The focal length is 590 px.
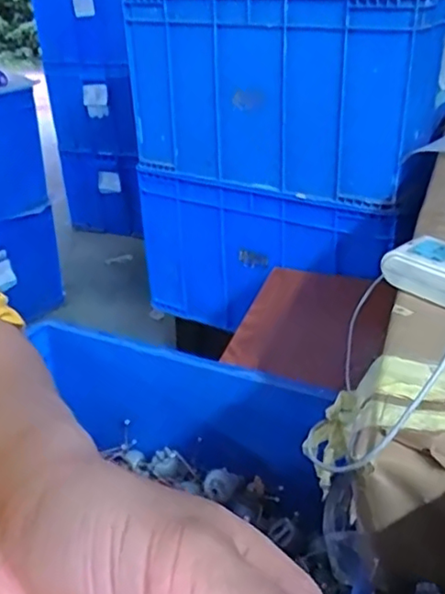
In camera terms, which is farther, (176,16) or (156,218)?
(156,218)

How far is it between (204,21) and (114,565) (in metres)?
1.025

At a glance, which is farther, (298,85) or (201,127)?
(201,127)

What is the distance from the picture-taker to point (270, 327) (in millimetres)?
946

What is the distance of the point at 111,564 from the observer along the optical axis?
0.130 m

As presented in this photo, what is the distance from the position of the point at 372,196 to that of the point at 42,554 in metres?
0.919

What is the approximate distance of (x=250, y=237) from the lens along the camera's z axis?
1158mm

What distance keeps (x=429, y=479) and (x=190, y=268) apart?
0.965m

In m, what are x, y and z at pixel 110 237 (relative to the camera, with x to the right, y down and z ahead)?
(-0.441, -0.236, 2.353)

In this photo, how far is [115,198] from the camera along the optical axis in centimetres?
230.1

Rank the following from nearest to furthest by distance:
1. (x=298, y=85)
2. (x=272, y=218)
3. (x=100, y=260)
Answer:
(x=298, y=85) → (x=272, y=218) → (x=100, y=260)

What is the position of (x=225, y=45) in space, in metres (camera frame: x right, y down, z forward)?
(0.004, -0.434, 1.002)

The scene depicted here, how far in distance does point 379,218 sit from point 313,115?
0.212m

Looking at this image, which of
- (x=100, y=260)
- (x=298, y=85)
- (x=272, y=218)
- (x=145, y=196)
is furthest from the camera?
(x=100, y=260)

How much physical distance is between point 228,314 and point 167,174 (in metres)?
0.318

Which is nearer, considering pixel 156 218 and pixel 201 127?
pixel 201 127

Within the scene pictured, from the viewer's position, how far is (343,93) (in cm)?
93.9

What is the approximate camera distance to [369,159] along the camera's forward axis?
0.962 metres

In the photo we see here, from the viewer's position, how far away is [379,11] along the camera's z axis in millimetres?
838

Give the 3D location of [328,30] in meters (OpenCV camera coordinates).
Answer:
(0.166, -0.416, 0.900)

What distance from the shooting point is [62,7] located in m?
2.028

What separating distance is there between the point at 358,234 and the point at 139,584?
3.116 feet

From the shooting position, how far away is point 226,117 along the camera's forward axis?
3.510 feet
